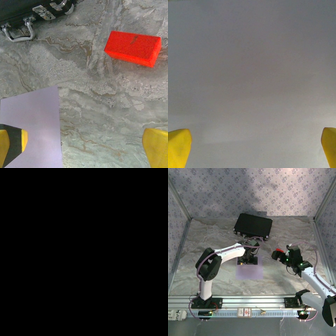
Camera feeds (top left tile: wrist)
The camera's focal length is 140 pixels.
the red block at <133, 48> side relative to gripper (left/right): right
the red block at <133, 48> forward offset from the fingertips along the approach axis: 95 mm
